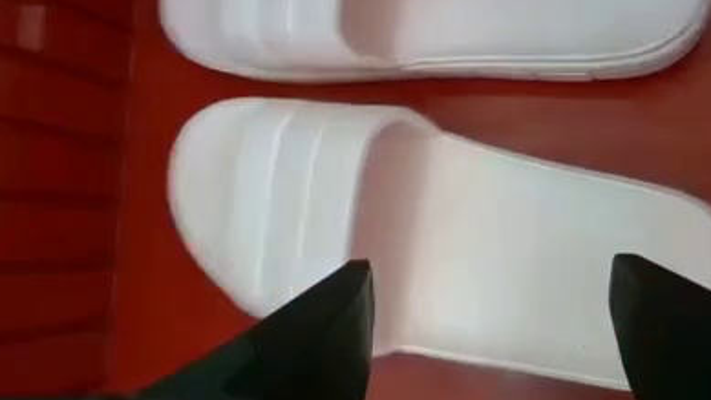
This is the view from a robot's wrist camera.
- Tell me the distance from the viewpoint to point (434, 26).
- roughly 24.1 centimeters
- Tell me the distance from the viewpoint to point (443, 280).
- roughly 21.1 centimeters
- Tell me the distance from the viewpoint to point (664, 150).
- roughly 22.3 centimeters
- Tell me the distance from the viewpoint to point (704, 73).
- roughly 21.7 centimeters
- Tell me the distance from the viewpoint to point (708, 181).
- roughly 21.4 centimeters
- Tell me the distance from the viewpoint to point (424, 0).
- roughly 24.3 centimeters
